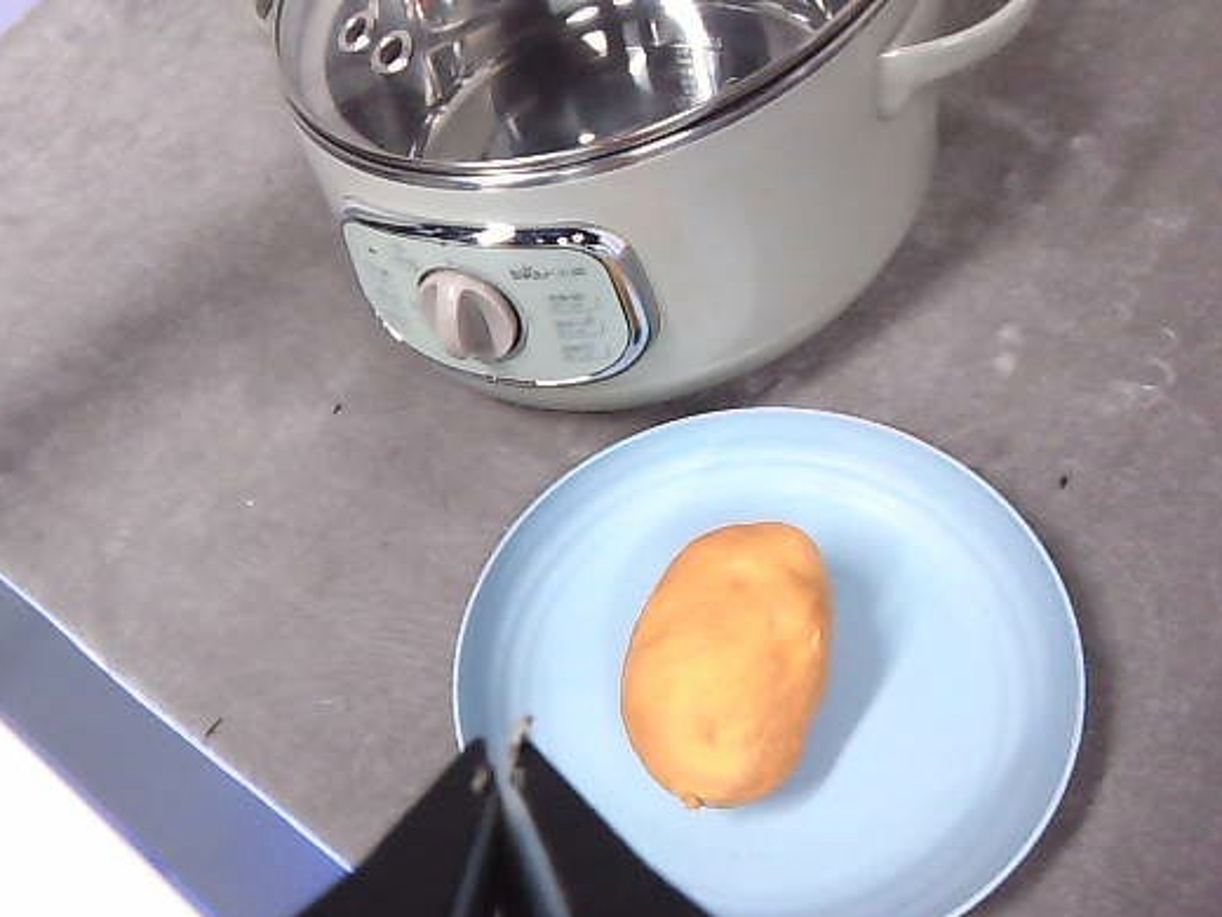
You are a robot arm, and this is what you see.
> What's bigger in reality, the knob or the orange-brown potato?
orange-brown potato
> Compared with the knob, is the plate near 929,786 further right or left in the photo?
right
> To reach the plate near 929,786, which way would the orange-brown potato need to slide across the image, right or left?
right
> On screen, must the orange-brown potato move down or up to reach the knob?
up
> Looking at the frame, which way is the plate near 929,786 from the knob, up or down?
down
